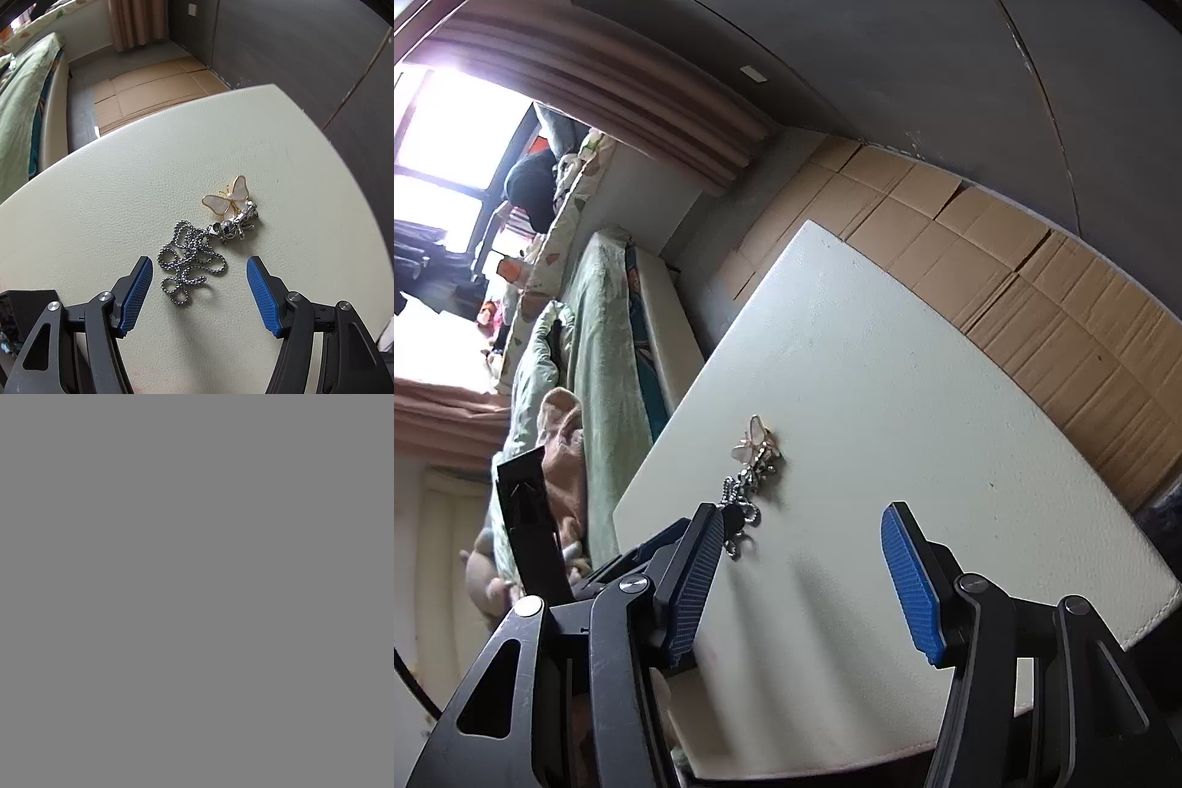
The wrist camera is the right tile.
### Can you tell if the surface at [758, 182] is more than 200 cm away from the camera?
no

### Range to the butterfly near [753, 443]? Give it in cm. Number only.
27.8

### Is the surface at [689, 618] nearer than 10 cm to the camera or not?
yes

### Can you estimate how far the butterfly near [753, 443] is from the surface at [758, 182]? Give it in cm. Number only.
143.5

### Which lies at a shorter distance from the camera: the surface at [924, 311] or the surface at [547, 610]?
surface at [547, 610]

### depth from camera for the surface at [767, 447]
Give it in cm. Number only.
26.4

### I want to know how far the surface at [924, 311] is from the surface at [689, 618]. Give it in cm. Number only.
19.2

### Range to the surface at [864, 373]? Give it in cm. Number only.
22.5

